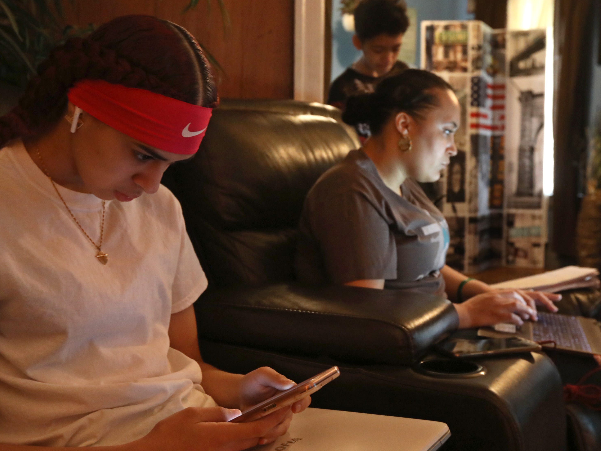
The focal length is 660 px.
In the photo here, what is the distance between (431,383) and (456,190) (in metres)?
3.86

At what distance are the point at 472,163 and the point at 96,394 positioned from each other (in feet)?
13.8

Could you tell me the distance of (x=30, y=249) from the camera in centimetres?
80

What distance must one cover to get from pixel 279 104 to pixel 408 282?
60cm

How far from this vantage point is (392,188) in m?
1.63

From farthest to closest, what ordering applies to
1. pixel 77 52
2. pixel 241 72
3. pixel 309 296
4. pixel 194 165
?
pixel 241 72 > pixel 194 165 > pixel 309 296 > pixel 77 52

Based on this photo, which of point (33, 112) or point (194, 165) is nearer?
point (33, 112)

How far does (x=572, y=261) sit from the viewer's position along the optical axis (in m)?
4.48

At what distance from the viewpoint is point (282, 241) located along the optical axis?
1.62 meters

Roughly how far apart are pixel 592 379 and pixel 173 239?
3.14 feet

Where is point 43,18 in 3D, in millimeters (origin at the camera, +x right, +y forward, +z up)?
(-573, 1504, 461)

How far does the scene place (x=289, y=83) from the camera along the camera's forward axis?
7.16ft

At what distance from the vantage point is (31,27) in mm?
1371

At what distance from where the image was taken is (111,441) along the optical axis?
0.83 meters

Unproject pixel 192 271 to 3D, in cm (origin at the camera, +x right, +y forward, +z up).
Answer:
(-17, 108, -8)

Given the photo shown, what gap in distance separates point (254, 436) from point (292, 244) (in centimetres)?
87

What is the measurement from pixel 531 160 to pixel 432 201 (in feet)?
9.85

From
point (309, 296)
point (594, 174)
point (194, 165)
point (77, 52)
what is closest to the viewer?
point (77, 52)

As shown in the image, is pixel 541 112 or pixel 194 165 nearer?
pixel 194 165

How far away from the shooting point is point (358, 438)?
84cm

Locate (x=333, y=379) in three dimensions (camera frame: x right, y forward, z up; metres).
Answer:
(0.05, 1.03, -0.24)

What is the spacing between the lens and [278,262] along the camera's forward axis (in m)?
1.58

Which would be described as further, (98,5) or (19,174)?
(98,5)
